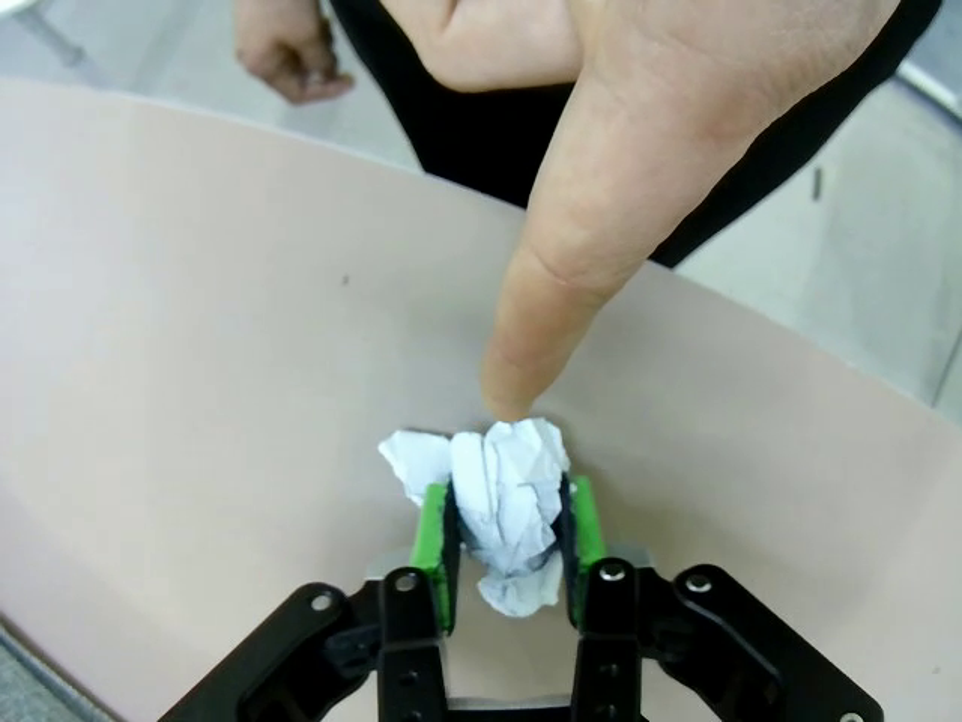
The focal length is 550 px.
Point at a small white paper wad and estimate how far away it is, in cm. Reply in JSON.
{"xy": [504, 498], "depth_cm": 15.0}
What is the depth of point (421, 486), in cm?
16.7
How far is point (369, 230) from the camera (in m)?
0.19
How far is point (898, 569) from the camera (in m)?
0.16
